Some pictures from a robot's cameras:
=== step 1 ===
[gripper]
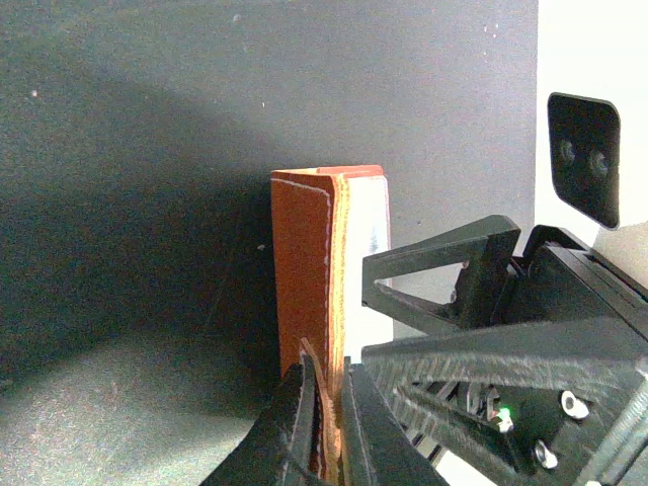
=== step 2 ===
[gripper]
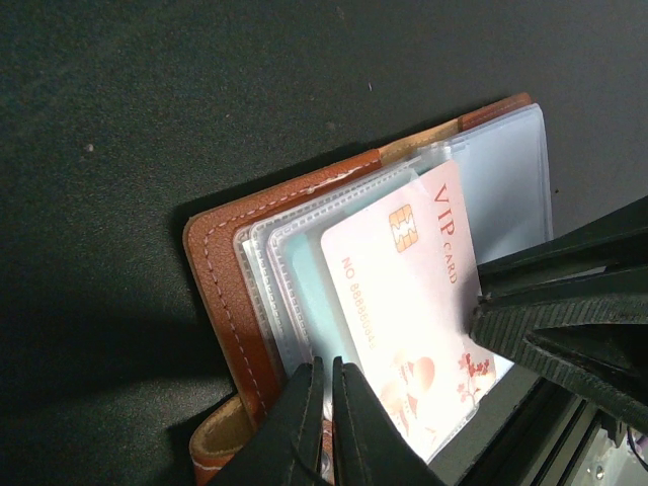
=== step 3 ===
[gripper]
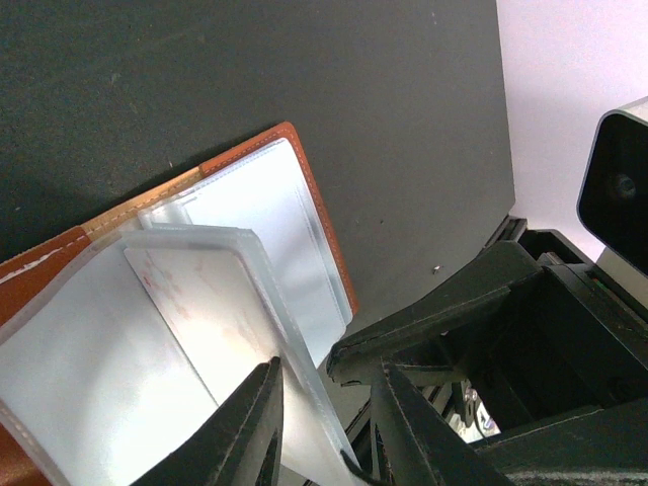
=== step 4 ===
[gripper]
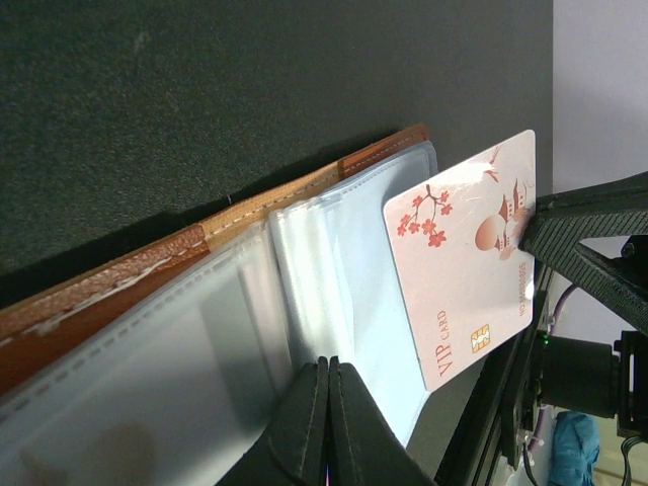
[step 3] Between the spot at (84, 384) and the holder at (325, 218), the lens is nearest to the spot at (84, 384).
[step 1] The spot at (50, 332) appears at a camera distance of 0.095 m.
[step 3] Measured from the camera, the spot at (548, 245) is 0.160 m away.
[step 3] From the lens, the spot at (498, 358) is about 0.161 m away.
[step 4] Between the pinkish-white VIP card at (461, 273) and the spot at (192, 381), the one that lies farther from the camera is the pinkish-white VIP card at (461, 273).
